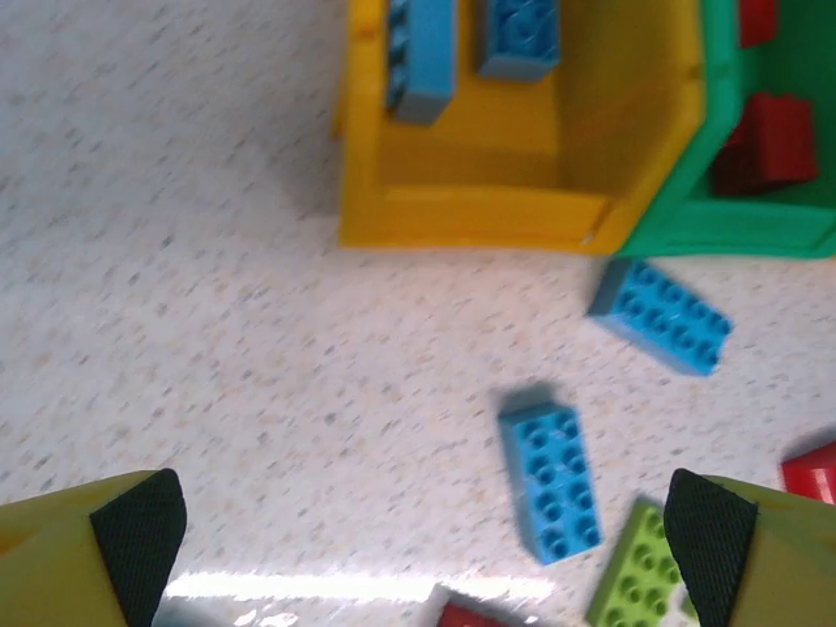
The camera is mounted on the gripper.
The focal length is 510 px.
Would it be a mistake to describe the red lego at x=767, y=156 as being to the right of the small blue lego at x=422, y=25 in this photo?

No.

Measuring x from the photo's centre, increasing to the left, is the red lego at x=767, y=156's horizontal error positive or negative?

Negative.

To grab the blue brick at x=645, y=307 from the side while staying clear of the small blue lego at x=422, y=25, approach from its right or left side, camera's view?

Right.

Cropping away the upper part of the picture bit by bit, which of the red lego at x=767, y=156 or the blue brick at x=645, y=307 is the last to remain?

The blue brick.

